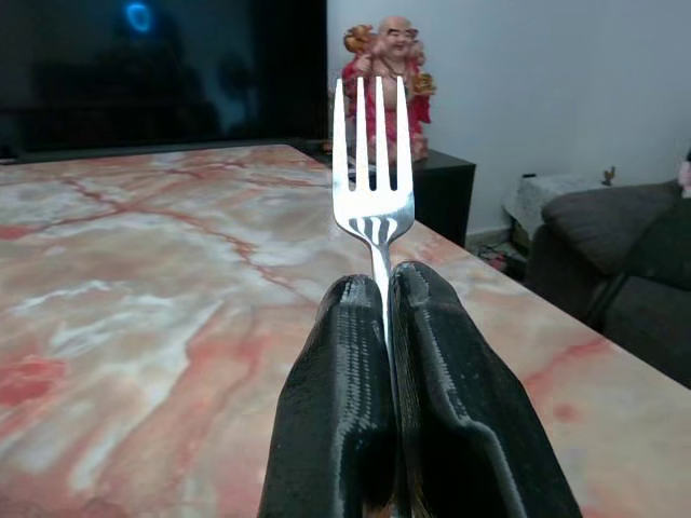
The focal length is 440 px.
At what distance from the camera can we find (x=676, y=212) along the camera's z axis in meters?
0.807

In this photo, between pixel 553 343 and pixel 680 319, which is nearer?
pixel 553 343

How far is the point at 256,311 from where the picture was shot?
0.324m

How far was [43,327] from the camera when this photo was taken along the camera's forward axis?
0.305 meters

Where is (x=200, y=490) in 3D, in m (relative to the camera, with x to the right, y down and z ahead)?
(-0.064, 0.102, 0.191)

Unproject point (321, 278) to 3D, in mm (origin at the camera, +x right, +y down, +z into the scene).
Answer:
(-22, 17, 369)

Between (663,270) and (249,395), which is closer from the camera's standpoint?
(249,395)

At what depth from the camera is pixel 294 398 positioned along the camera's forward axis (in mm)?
65

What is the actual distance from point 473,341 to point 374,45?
4.944 feet

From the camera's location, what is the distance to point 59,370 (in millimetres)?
264

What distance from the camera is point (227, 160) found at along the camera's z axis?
0.792 metres

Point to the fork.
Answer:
(374, 205)

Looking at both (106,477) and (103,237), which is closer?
(106,477)

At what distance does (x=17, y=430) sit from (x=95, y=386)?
39mm

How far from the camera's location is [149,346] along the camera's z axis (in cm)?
28.5

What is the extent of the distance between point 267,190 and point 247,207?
0.076 meters

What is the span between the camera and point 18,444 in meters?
0.215
